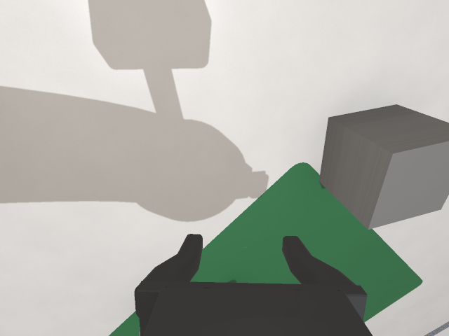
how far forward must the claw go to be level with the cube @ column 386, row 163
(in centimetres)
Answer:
0.6
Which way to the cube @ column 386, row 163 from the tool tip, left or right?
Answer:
right
